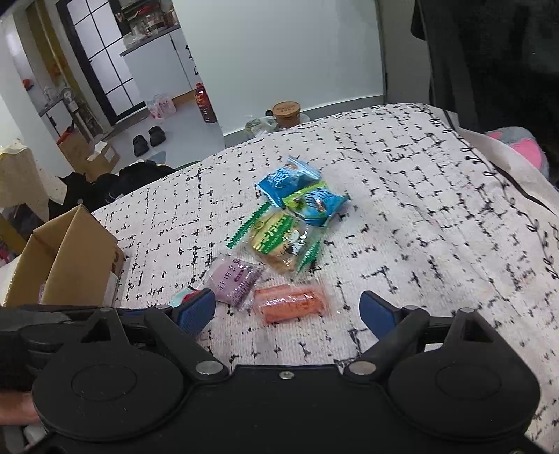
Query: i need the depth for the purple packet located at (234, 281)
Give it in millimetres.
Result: 219 millimeters
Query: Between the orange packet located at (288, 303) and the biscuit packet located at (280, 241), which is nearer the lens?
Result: the orange packet
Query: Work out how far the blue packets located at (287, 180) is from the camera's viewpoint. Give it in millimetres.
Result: 271 millimeters
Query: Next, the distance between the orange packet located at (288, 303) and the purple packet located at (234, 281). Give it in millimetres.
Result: 56 millimeters
